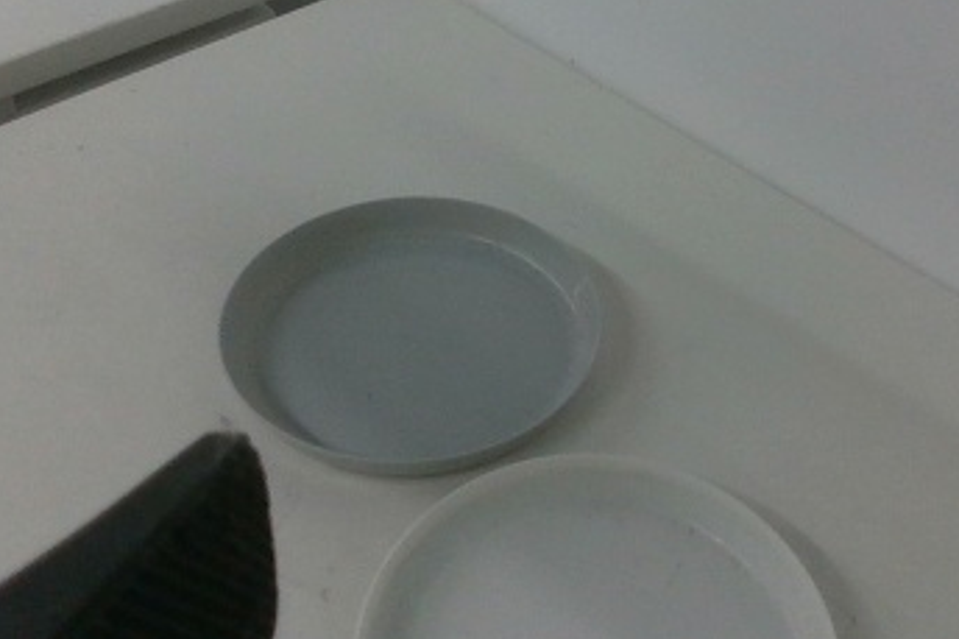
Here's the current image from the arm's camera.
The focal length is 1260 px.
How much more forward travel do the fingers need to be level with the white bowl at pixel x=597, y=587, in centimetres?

approx. 33.9 centimetres

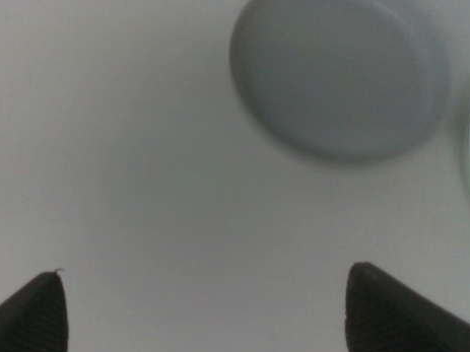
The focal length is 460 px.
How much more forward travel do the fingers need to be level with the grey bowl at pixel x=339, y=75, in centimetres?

approx. 31.0 centimetres

